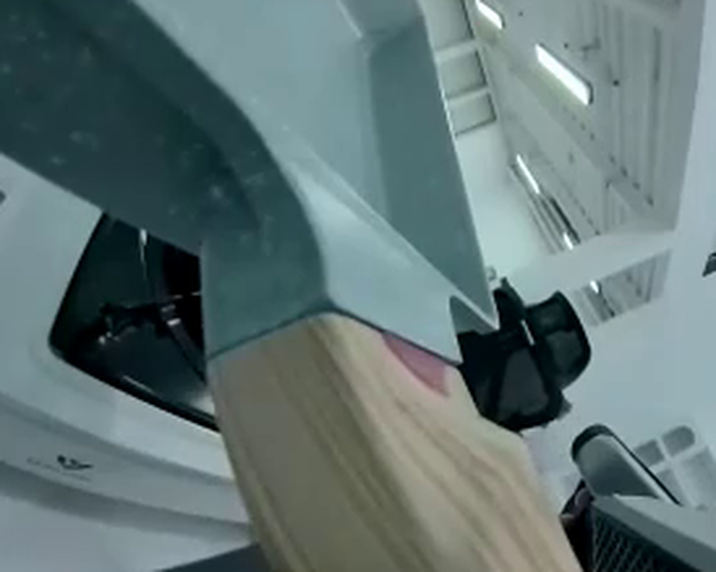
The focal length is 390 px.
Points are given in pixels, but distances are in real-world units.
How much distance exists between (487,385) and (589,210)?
14.500 ft

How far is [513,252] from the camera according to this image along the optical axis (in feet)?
17.543

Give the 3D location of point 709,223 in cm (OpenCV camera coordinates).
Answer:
(254.9, -54.9, 214.1)

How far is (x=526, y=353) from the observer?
1.099 metres

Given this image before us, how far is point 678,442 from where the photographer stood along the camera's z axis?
87.63 inches

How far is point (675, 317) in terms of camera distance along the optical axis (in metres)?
2.722

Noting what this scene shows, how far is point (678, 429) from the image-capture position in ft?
7.450

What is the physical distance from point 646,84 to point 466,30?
4.556m

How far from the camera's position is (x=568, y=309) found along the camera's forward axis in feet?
3.656

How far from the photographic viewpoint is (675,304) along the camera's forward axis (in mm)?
2773

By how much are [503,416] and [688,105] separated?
6.600 ft

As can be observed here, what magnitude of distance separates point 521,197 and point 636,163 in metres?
2.757

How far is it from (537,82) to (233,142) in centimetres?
558.8

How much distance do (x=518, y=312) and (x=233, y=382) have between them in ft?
3.934

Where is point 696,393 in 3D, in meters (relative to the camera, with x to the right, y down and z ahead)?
(2.691, 0.905, 2.335)

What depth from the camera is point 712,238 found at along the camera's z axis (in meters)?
2.288

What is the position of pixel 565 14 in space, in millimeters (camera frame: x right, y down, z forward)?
(1688, -2654, 2991)

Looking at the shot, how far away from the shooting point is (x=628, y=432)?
2531 millimetres
